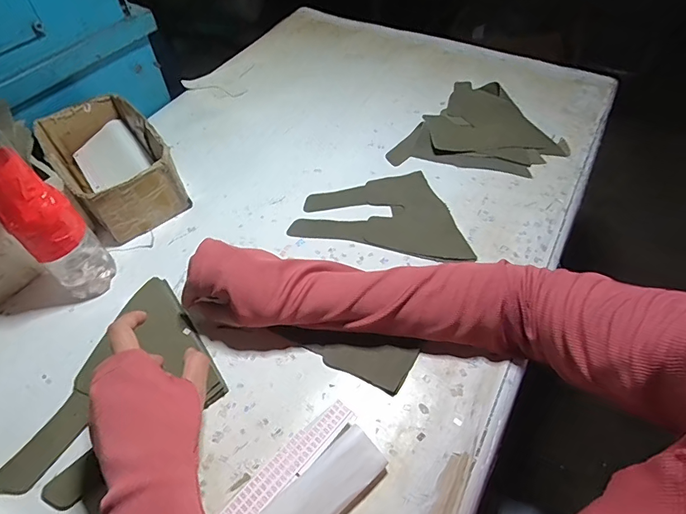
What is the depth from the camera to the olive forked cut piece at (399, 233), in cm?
53.1
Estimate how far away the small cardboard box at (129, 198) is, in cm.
53.7
